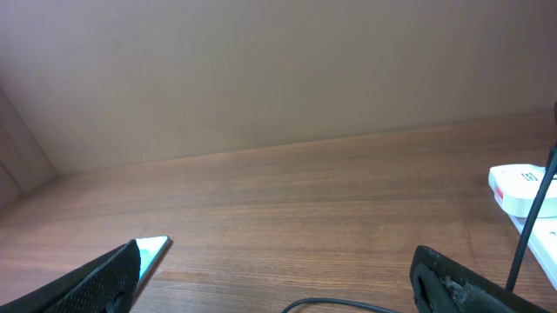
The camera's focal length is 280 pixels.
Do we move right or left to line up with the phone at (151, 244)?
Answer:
The answer is left.
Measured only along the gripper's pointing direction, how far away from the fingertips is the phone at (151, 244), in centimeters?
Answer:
26.0 centimeters along the approach axis.
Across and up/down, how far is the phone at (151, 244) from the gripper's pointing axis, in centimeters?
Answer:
Shift 19.1 centimeters to the left and 23.0 centimeters down.
